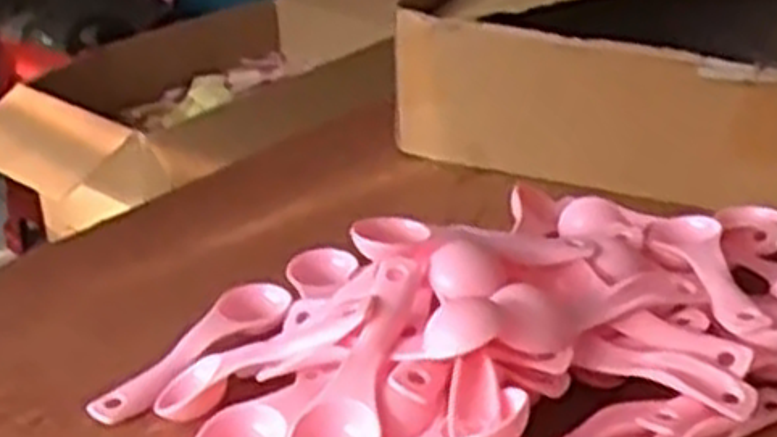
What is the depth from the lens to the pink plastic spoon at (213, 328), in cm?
53.7
